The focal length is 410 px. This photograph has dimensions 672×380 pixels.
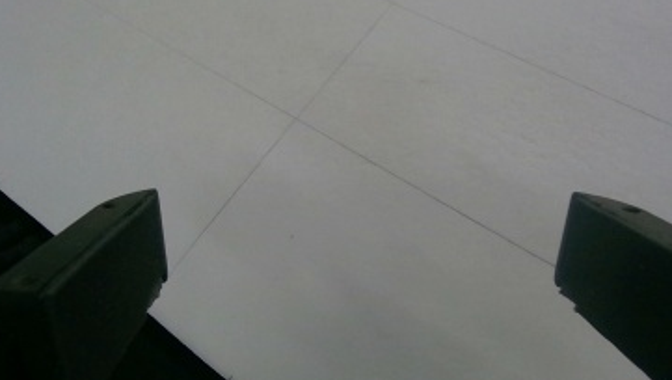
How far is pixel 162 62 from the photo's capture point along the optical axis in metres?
0.217

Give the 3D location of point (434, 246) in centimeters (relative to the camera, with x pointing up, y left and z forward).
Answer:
(-2.4, -4.2, 17.5)

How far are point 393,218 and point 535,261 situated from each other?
0.061 meters

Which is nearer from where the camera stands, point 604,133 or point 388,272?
point 388,272

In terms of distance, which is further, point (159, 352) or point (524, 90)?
point (524, 90)

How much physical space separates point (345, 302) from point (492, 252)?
0.066 m

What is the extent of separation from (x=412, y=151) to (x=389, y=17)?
0.085 meters

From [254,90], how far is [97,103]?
83 mm

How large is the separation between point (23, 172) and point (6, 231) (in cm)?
3.0

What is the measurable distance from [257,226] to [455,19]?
156 mm

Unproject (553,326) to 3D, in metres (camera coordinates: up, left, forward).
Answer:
(-0.054, -0.085, 0.162)

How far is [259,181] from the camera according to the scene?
189 mm

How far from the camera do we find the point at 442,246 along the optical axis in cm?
17.5

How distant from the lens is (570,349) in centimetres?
15.9

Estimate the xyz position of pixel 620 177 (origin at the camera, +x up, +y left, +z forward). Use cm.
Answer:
(0.6, -12.8, 18.6)

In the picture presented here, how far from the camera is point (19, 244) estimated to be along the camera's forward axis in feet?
0.588

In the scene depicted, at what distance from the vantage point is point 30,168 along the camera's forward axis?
193mm

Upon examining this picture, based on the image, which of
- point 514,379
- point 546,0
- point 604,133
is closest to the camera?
point 514,379

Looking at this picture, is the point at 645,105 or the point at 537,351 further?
the point at 645,105

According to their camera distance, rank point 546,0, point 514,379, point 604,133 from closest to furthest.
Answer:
point 514,379
point 604,133
point 546,0

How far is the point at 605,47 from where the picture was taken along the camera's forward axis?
214mm

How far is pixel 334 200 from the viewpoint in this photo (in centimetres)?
18.4

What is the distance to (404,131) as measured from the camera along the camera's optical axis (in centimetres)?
19.7
